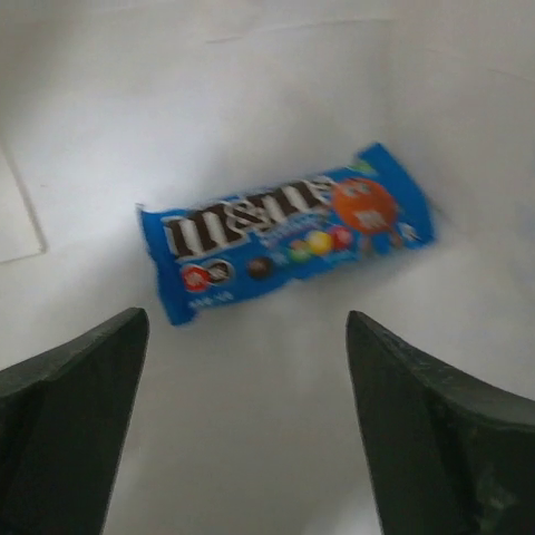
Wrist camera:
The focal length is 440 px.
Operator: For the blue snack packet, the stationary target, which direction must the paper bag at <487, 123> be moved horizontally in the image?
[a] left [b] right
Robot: a
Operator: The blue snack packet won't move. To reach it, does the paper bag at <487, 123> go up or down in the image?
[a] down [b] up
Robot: a
